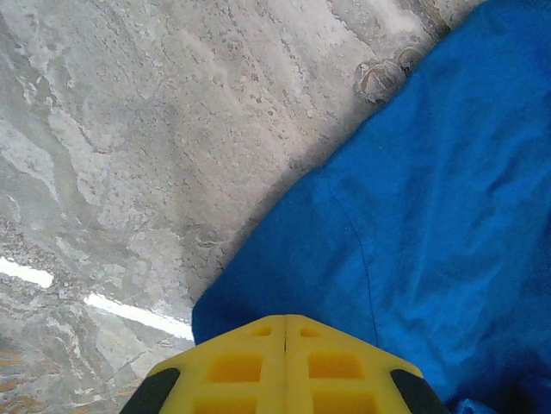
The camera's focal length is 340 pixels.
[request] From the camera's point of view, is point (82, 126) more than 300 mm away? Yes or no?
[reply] No
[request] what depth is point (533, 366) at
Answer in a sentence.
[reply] Point (533, 366) sits about 279 mm away.
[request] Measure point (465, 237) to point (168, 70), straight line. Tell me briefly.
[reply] Close to 208 mm.
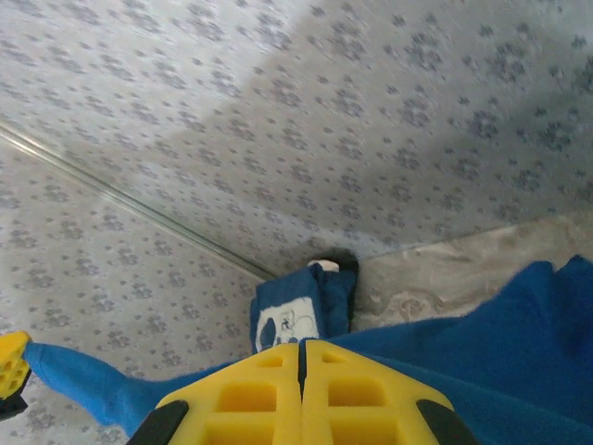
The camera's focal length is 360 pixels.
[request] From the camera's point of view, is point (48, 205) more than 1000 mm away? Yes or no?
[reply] No
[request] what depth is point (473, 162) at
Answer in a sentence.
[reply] Point (473, 162) sits about 514 mm away.
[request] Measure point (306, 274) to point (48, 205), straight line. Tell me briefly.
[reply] Close to 570 mm.
